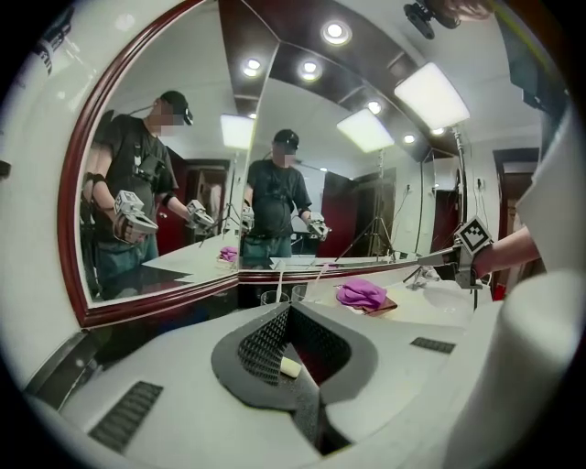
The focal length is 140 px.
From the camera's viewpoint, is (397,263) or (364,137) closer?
(397,263)

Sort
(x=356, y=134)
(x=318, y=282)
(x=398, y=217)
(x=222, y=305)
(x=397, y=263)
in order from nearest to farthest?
(x=222, y=305)
(x=318, y=282)
(x=397, y=263)
(x=356, y=134)
(x=398, y=217)

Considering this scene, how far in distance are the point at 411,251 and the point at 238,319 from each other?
1.829m

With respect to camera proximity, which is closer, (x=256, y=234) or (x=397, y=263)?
(x=397, y=263)

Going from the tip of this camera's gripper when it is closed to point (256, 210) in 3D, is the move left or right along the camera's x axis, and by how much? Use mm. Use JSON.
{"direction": "left", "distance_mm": 240}

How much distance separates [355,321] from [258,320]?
61 millimetres

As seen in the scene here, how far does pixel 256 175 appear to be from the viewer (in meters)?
0.964

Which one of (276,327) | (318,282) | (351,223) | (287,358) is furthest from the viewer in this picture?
(351,223)

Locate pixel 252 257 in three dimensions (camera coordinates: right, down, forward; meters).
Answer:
(-0.273, 0.192, 1.020)

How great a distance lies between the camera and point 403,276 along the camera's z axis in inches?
27.91

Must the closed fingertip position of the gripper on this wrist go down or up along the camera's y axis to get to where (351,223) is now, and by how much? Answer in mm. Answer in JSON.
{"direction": "up", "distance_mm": 215}

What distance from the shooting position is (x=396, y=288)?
635mm

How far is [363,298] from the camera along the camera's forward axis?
392mm

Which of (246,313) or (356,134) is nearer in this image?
(246,313)

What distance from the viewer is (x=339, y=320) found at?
7.5cm

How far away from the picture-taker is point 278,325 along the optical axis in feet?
0.286

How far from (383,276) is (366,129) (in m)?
1.003

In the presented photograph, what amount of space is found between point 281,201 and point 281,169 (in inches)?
9.90

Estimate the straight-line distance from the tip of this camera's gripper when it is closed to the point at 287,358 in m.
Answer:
0.248

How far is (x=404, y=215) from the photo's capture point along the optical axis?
131.7 cm

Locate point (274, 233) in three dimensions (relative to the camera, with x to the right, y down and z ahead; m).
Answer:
(-0.105, 0.003, 1.038)

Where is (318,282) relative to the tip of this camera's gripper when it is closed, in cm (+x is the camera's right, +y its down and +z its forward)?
(10.2, 13.0, 37.0)

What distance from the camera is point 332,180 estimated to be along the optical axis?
1.935m

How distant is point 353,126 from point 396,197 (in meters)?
1.098

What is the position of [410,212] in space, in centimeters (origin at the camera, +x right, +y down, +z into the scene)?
(139.7, -23.6, 125.1)

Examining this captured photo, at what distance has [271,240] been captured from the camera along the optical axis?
1.049m

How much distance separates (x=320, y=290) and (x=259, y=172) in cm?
88.3
